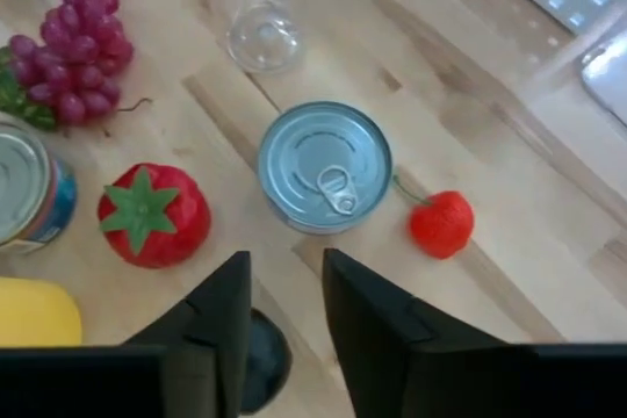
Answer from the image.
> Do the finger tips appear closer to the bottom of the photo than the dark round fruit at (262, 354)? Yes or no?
No.
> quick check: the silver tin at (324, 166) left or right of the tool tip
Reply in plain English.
Aligning the TCP with the silver tin at (324, 166) requires a shift to the right.
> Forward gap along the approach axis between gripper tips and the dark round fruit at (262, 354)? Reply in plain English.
Only counting the approach direction, the dark round fruit at (262, 354) is forward of the fingertip plane by 6.2 cm.
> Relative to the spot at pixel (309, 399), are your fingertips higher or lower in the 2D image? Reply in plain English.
The fingertips are higher in the 2D image.
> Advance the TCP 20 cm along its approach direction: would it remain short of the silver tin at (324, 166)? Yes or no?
No.
